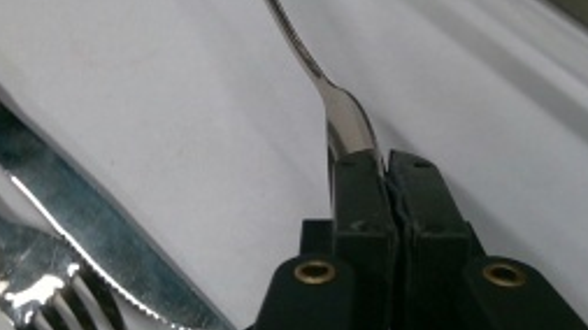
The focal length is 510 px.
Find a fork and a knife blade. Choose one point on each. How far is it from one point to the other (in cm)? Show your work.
Fork: pixel (54, 298), depth ~ 13.3 cm
Knife blade: pixel (110, 240), depth ~ 13.9 cm
Gap in the image plane ~ 1.9 cm
Depth gap = 13.9 - 13.3 = 0.6 cm
Straight-line distance = sqrt(gap in the image plane**2 + depth gap**2) = sqrt(1.9**2 + 0.6**2) = 2.0 cm
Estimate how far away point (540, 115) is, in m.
0.145
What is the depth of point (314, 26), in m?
0.164
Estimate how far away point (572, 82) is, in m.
0.149
